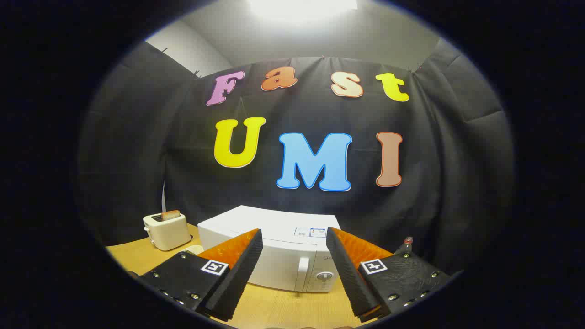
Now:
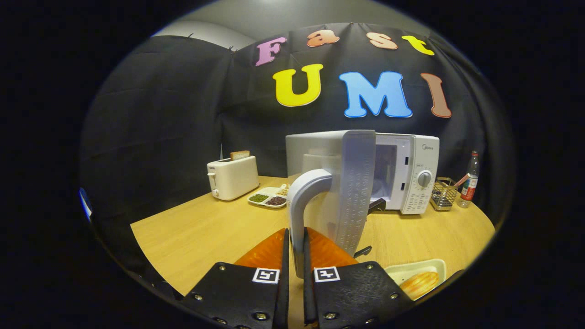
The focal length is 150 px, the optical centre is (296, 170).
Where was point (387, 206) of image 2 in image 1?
[291, 290]
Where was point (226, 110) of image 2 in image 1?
[171, 151]
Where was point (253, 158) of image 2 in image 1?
[183, 218]
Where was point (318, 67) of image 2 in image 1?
[260, 122]
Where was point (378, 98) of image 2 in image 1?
[315, 168]
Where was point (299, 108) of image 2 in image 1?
[233, 168]
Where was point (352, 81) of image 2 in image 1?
[291, 145]
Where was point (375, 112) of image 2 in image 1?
[309, 185]
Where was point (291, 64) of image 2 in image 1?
[237, 112]
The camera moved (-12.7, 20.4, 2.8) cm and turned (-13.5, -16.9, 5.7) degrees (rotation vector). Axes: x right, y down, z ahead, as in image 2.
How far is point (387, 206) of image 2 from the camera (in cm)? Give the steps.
In image 1: (291, 290)
Lens distortion: too large to triangulate
Depth ≈ 34.2 cm
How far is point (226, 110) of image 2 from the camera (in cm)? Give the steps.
In image 1: (171, 151)
Lens distortion: too large to triangulate
Depth ≈ 87.1 cm
